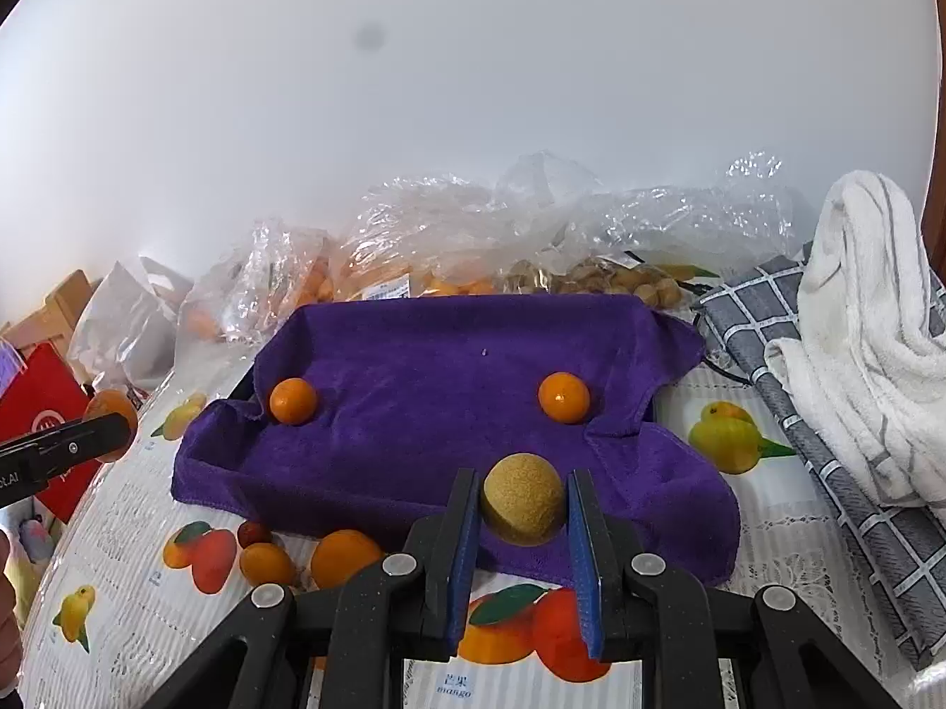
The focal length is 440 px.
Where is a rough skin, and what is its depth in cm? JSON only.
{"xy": [521, 498], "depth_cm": 10.6}
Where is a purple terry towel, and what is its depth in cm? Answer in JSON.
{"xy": [444, 357], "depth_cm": 35.8}
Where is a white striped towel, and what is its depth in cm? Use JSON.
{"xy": [888, 343], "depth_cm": 18.6}
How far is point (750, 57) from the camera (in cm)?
29.1
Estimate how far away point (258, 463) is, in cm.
28.9
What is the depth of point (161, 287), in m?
0.58
